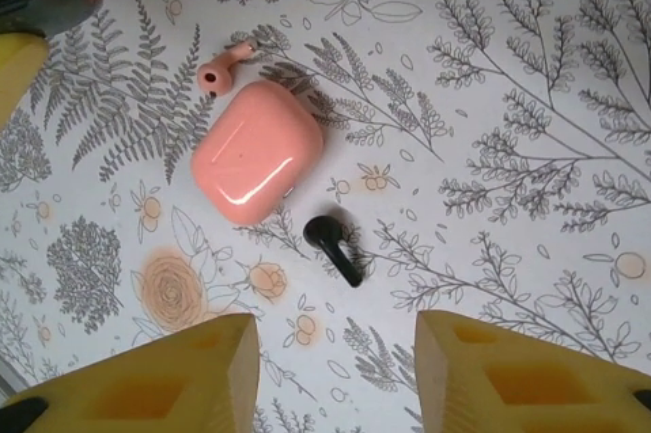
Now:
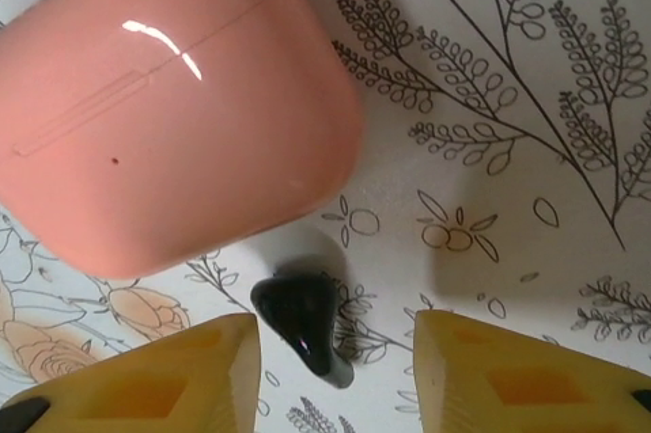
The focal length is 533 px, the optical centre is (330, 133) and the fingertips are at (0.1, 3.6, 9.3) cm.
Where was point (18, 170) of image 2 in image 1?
[213, 169]
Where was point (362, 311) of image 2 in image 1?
[357, 240]
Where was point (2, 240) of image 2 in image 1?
[204, 256]
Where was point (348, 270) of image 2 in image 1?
[344, 216]
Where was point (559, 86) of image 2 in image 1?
[386, 102]
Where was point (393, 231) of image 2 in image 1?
[355, 187]
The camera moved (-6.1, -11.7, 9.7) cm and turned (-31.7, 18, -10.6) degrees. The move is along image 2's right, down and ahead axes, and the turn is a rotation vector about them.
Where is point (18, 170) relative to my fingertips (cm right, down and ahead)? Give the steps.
Same point in image 1: (213, 169)
Lens distortion: small
Without the rotation = (213, 169) rotated by (31.7, -18, 10.6) degrees = (5, -220)
Shift in y = -220 − 170 = -390 px
Pixels from centre = -220 − 133 = -353 px
Depth = (focal length × move down − pixels from centre × move ahead) ÷ shift = (533 × (-11.7) − (-353) × 9.7) ÷ (-390) = (-6236.1 − (-3424.1)) ÷ (-390) = -2812 ÷ (-390) = 7.2 cm
Right of the camera = (x − centre x) × depth ÷ focal length = (18 − 330) × 7.2 ÷ 533 = -4.2 cm
Down from the camera = (y − centre y) × depth ÷ focal length = (170 − 133) × 7.2 ÷ 533 = 0.5 cm
From the fingertips = (right, down, depth) − fingertips = (-4.2, 0.5, 7.2) − (0.1, 3.6, 9.3) = (-4.3, -3.1, -2.1) cm
Between the fingers? no
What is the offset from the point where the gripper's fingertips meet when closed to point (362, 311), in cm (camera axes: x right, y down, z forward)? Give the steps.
Same point in image 1: (357, 240)
Lens distortion: small
Without the rotation = (357, 240) rotated by (31.7, -18, 10.6) degrees = (187, -81)
Shift in y = -81 − 311 = -392 px
Pixels from centre = -81 − 133 = -214 px
Depth = (focal length × move down − pixels from centre × move ahead) ÷ shift = (533 × (-11.7) − (-214) × 9.7) ÷ (-392) = (-6236.1 − (-2075.8)) ÷ (-392) = -4160.3 ÷ (-392) = 10.6 cm
Right of the camera = (x − centre x) × depth ÷ focal length = (362 − 330) × 10.6 ÷ 533 = 0.6 cm
Down from the camera = (y − centre y) × depth ÷ focal length = (311 − 133) × 10.6 ÷ 533 = 3.5 cm
From the fingertips = (right, down, depth) − fingertips = (0.6, 3.5, 10.6) − (0.1, 3.6, 9.3) = (0.5, -0.1, 1.3) cm
Between the fingers? maybe
